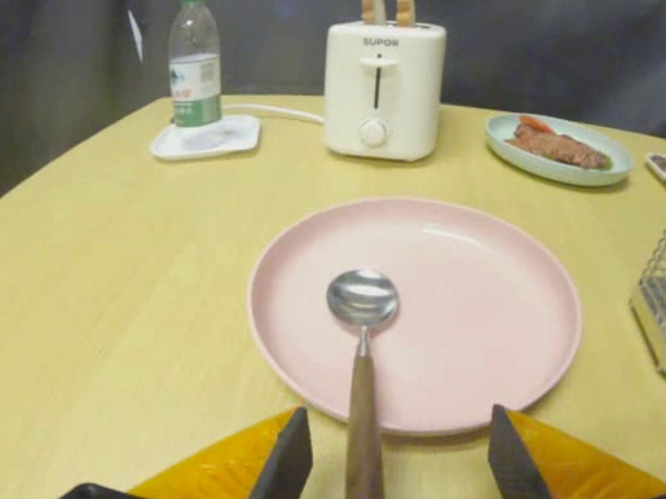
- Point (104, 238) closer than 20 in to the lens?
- Yes
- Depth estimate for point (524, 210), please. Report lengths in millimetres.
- 382 mm
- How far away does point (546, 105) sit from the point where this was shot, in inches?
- 28 in
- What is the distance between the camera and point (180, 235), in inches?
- 14 in
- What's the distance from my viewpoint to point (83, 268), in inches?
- 12 in
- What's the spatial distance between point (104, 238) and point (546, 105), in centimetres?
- 78 cm
